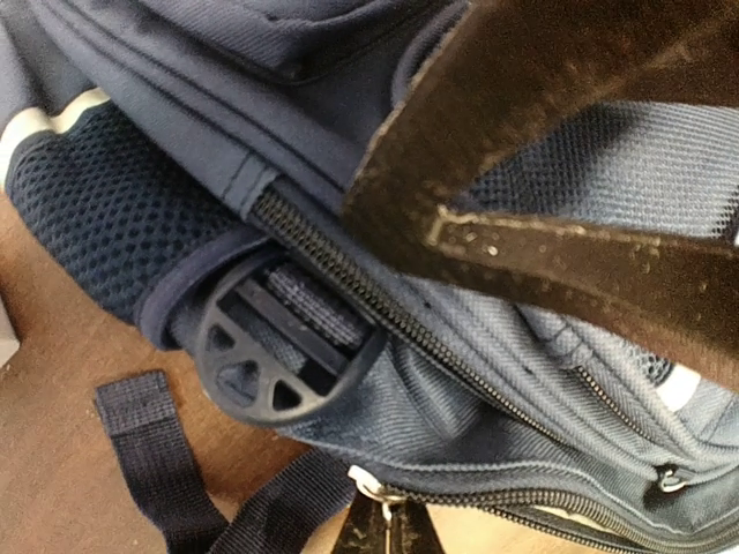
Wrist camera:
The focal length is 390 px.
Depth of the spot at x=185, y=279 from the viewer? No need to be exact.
7 cm

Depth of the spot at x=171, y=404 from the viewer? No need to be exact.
11 cm

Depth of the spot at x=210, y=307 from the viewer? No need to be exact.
7 cm

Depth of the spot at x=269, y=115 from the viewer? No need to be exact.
7 cm

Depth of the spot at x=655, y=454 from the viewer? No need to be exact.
7 cm

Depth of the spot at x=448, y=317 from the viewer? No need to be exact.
6 cm

